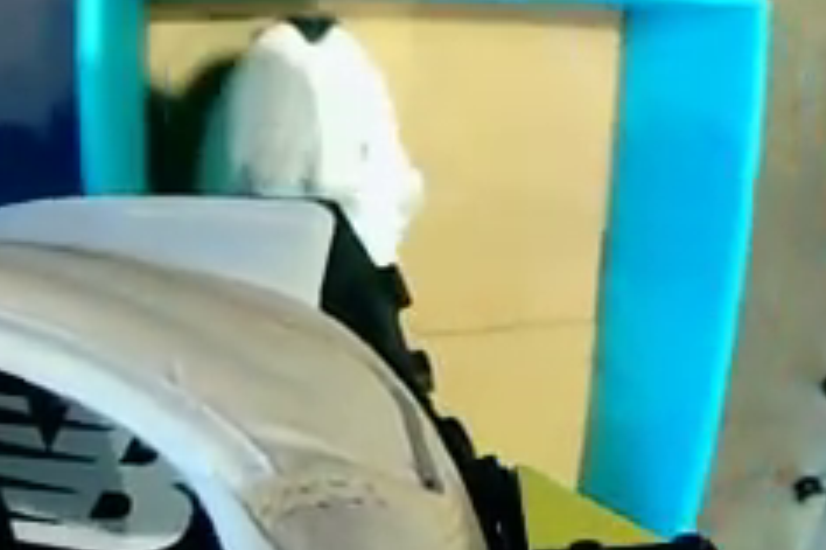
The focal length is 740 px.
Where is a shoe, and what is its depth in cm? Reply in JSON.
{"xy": [302, 124], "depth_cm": 34.0}
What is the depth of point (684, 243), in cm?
39.6
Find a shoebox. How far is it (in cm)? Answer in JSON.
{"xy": [575, 106], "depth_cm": 45.4}
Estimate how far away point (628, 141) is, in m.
0.451
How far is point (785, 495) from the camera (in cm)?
177.4
